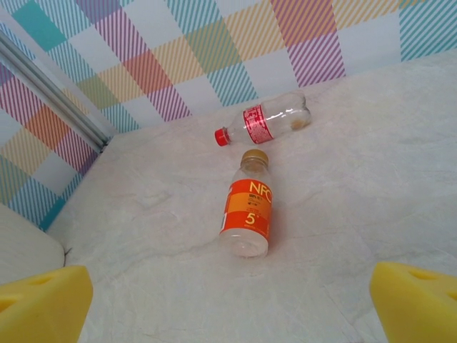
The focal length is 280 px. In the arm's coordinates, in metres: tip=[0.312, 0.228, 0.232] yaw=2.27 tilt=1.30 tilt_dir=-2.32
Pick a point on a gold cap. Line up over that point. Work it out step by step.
Gold cap: at (258, 153)
Where the gripper would land: below the picture
Error right in the picture ≈ -0.034 m
Error up in the picture ≈ 0.274 m
Picture right, in the arm's axes = (cos(yaw), sin(yaw)) = (cos(2.27), sin(2.27)) = (-0.644, 0.765)
Picture up, in the arm's axes = (-sin(yaw), cos(yaw)) = (-0.765, -0.644)
Move = error right * picture right + error up * picture up = -0.034 * (-0.644, 0.765) + 0.274 * (-0.765, -0.644) = (-0.188, -0.202) m
New position = tip + move = (0.312, 0.228) + (-0.188, -0.202) = (0.124, 0.026) m
Length of the move = sqrt((-0.188)^2 + (-0.202)^2) = 0.276 m
Lined up to begin with (within 0.02 m)? 0.276 >= 0.02, so no
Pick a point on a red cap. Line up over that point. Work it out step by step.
Red cap: at (221, 136)
Where the gripper would land: below the picture
Error right in the picture ≈ -0.091 m
Error up in the picture ≈ 0.348 m
Picture right, in the arm's axes = (cos(yaw), sin(yaw)) = (cos(2.27), sin(2.27)) = (-0.644, 0.765)
Picture up, in the arm's axes = (-sin(yaw), cos(yaw)) = (-0.765, -0.644)
Move = error right * picture right + error up * picture up = -0.091 * (-0.644, 0.765) + 0.348 * (-0.765, -0.644) = (-0.208, -0.294) m
New position = tip + move = (0.312, 0.228) + (-0.208, -0.294) = (0.104, -0.066) m
Length of the move = sqrt((-0.208)^2 + (-0.294)^2) = 0.360 m
Lined up to begin with (within 0.02 m)? 0.360 >= 0.02, so no
